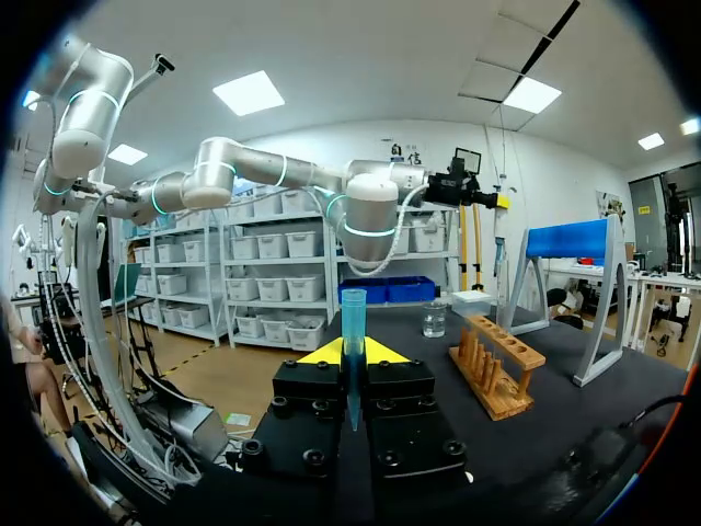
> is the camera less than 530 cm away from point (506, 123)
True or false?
true
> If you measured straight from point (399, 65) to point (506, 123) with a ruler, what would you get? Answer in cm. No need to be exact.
179 cm
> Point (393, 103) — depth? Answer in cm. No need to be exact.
219 cm
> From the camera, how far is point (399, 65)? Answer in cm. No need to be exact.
154 cm
